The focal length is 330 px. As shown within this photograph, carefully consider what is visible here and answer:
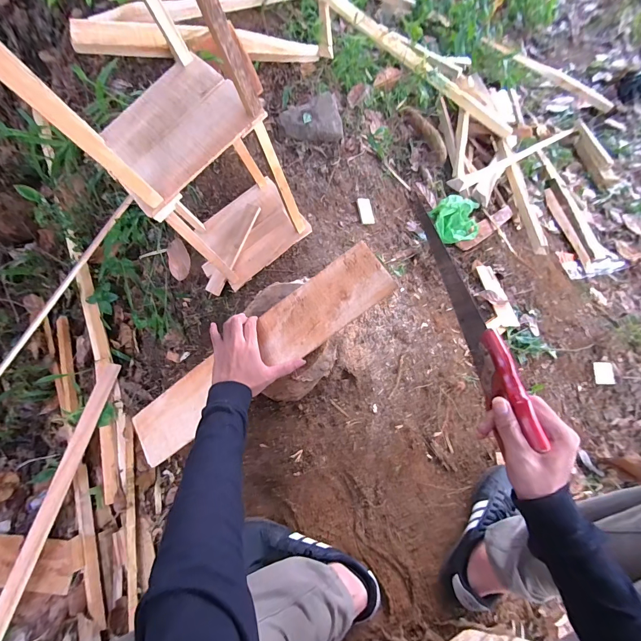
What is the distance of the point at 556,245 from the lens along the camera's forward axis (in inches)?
45.63

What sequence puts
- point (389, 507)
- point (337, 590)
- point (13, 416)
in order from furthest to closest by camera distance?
point (13, 416) → point (389, 507) → point (337, 590)

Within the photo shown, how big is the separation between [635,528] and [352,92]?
1.138 m

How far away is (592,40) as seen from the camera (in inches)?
75.52

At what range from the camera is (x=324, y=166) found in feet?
2.998

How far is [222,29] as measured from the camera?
0.401 m

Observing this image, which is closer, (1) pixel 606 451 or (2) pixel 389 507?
(2) pixel 389 507

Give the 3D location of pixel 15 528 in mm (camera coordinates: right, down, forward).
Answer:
(-773, 529, 838)

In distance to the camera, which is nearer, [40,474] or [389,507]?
[389,507]

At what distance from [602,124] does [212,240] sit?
6.357 ft

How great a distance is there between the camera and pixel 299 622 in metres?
0.404

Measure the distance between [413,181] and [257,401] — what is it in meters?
0.839

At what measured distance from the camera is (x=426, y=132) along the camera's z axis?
1.067 m

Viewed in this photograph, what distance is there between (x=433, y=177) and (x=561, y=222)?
0.556 meters

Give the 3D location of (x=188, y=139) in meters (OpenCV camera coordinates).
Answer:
(-0.212, -0.290, 0.529)

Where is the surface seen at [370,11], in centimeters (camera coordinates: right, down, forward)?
(20.2, -124.7, 133.3)

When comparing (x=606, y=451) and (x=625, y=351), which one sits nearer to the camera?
(x=606, y=451)

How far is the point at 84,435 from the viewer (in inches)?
33.11

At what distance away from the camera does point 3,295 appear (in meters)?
1.128

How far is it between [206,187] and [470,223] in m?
0.782

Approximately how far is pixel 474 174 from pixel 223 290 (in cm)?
98.7

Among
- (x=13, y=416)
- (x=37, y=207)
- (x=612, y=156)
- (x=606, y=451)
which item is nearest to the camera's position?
(x=606, y=451)

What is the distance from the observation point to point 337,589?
1.597ft
